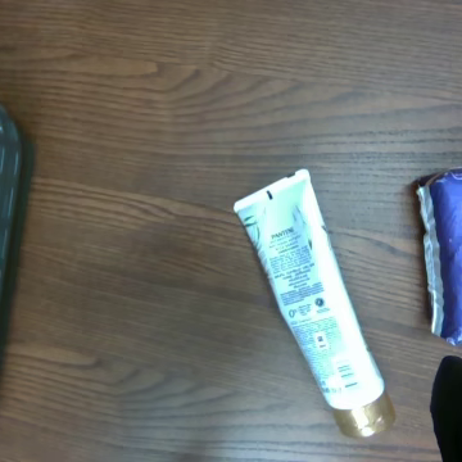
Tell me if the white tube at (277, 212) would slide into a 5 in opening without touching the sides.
yes

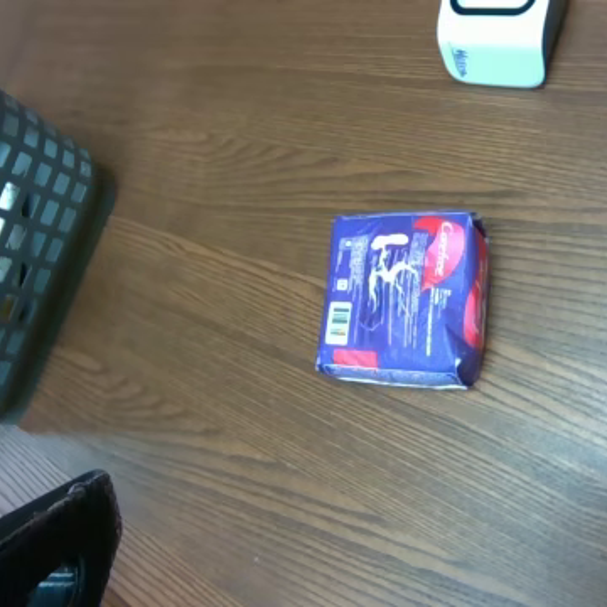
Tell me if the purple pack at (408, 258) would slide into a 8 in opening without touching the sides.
yes

